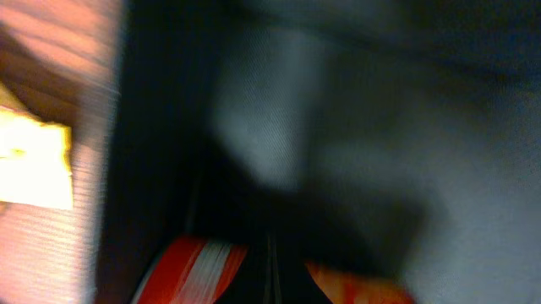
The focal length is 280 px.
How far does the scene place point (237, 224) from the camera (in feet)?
0.458

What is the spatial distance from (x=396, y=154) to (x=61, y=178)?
162 mm

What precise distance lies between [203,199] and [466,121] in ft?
0.420

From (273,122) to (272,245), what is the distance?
0.204 feet

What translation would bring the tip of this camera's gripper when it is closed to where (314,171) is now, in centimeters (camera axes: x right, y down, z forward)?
(2.3, -2.5, 3.7)

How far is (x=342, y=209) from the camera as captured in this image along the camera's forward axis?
0.135 m

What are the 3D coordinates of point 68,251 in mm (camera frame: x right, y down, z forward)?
(-110, 55, 150)

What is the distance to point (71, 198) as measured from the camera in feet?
0.466

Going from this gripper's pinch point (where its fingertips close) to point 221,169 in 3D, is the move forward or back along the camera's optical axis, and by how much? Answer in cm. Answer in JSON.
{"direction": "forward", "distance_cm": 4.0}

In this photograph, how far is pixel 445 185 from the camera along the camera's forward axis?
0.128 metres

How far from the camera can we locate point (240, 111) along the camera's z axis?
0.128 metres

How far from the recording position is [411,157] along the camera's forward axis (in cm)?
12.7

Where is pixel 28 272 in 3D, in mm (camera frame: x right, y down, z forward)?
(-137, 69, 155)

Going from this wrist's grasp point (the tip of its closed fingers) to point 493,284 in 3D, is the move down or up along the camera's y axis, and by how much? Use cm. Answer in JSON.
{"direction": "down", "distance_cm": 3.1}

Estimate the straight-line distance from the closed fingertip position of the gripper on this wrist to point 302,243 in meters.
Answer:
0.050

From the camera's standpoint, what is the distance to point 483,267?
13.3 centimetres

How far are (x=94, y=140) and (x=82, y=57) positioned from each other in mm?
39

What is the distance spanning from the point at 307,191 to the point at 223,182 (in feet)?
0.136

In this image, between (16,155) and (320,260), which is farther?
(320,260)

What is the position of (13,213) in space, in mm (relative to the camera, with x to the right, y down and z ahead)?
(-137, 34, 147)

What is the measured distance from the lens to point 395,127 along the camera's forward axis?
0.125 metres

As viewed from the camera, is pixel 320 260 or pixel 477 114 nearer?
pixel 477 114

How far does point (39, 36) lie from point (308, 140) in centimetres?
13.2

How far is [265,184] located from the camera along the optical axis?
13.5 cm
